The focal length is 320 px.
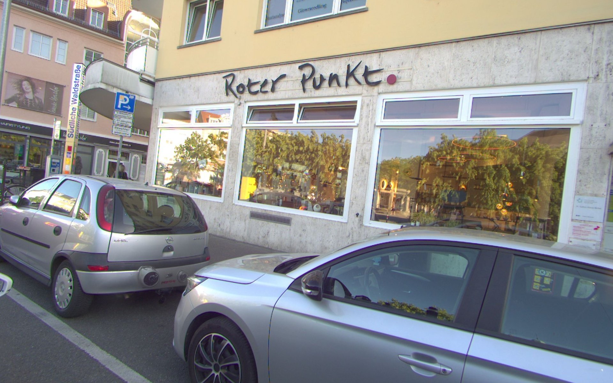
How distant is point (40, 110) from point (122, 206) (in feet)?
83.9

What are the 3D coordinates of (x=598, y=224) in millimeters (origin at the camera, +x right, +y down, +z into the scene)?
(4261, 345, 4620)

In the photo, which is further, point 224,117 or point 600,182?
point 224,117

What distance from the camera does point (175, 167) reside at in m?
10.8

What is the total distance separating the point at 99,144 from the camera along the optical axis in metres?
23.9

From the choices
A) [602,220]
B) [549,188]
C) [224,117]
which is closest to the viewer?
[602,220]

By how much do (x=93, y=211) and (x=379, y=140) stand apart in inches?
195

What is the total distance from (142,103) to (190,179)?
3185mm

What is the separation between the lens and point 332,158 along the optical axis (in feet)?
41.3

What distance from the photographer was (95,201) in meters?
3.27

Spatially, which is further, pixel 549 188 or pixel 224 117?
pixel 224 117

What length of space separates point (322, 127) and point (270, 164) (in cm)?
1327

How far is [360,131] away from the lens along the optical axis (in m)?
6.53

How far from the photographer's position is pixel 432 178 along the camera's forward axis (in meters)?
18.8

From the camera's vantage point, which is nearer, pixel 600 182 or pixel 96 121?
pixel 600 182

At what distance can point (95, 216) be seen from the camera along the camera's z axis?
320 cm

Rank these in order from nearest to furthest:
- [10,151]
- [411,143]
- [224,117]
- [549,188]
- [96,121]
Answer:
[549,188]
[411,143]
[224,117]
[96,121]
[10,151]

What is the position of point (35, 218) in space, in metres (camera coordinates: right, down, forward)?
(-3.19, 0.21, 3.70)

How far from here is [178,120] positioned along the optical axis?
10.7 metres

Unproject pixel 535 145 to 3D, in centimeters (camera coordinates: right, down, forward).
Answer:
(784, -183, 1087)

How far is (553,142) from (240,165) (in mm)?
8031

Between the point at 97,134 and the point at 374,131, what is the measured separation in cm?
2483

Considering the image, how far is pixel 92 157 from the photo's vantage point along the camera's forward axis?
78.7 feet
